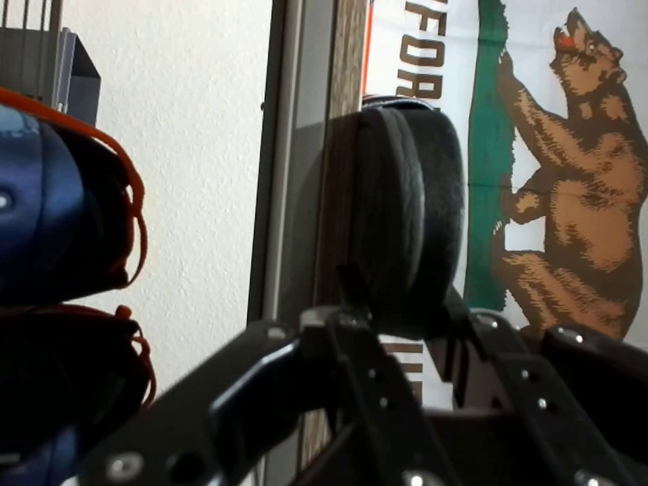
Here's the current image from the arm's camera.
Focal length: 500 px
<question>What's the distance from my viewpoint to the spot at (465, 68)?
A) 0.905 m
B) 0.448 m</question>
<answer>A)</answer>
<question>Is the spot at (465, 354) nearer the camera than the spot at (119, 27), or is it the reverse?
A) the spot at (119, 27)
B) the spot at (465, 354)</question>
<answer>B)</answer>
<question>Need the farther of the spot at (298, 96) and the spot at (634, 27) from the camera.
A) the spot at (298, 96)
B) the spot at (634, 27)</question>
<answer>B)</answer>
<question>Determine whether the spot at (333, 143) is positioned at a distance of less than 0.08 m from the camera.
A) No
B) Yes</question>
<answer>A)</answer>
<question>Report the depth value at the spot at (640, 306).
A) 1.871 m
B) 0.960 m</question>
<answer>B)</answer>
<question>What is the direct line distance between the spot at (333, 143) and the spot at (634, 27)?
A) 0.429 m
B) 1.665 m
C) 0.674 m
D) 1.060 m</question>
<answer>D)</answer>
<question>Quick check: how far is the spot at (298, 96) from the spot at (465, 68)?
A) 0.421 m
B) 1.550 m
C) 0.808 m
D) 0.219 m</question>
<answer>C)</answer>
